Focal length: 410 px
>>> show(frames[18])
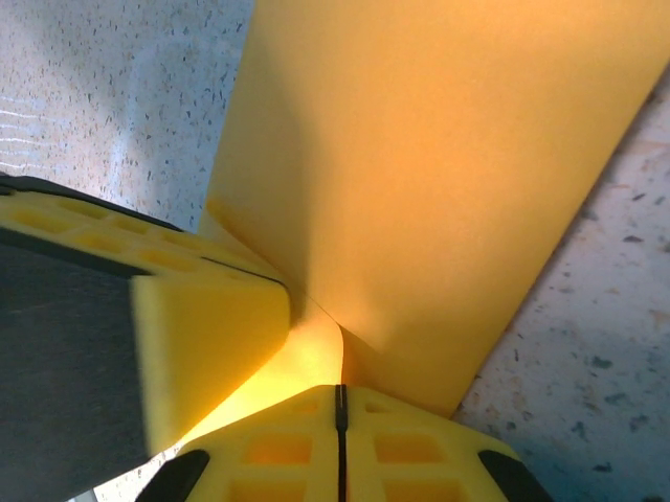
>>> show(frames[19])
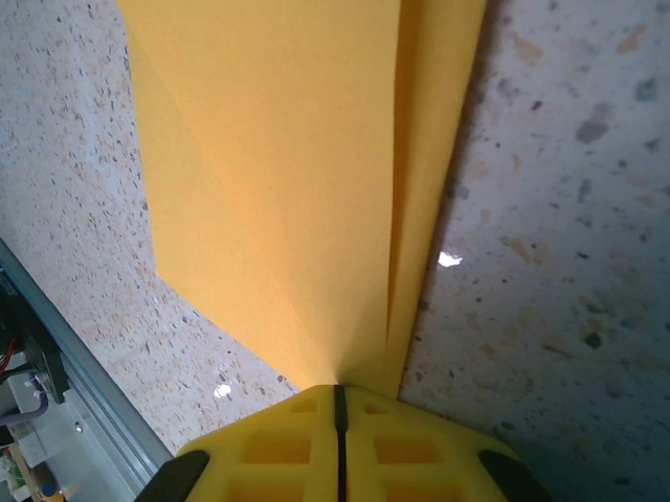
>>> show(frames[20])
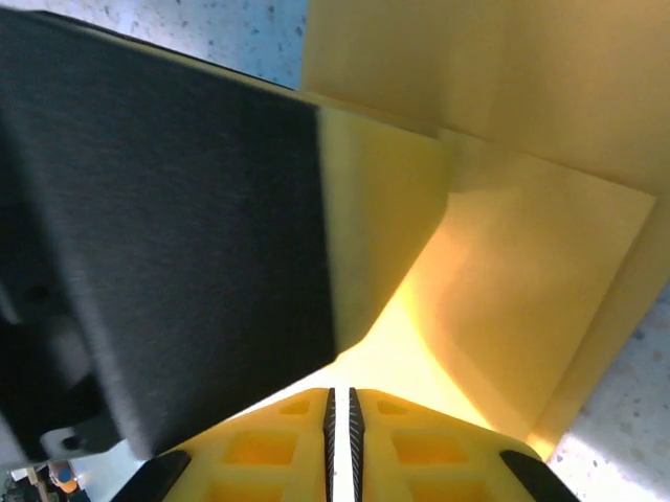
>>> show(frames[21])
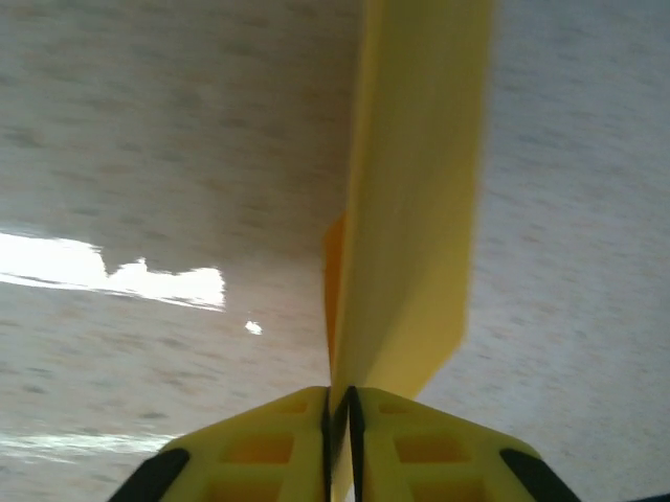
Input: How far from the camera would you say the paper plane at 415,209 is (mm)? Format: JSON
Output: {"answer_mm": 136}
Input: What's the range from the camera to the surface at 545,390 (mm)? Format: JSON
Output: {"answer_mm": 216}
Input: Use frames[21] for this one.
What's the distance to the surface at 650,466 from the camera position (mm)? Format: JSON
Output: {"answer_mm": 334}
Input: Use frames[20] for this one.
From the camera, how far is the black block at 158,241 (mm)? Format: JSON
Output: {"answer_mm": 47}
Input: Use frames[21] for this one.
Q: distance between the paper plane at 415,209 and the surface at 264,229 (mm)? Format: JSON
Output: {"answer_mm": 51}
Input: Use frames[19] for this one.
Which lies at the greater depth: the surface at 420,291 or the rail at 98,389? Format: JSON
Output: {"answer": "rail at 98,389"}
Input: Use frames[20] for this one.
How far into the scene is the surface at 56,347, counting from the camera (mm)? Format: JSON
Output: {"answer_mm": 62}
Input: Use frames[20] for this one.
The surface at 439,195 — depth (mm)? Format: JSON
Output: {"answer_mm": 78}
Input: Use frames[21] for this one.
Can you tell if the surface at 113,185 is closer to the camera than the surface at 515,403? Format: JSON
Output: {"answer": true}
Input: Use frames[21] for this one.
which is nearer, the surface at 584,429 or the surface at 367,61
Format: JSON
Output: {"answer": "surface at 367,61"}
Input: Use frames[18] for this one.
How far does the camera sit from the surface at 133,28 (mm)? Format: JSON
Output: {"answer_mm": 158}
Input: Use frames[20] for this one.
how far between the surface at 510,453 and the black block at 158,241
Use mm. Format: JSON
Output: {"answer_mm": 57}
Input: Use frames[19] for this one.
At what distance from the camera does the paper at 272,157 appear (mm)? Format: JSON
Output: {"answer_mm": 81}
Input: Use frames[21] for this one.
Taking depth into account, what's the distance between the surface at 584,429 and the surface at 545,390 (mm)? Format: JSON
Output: {"answer_mm": 71}
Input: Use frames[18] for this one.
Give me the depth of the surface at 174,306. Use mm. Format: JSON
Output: {"answer_mm": 70}
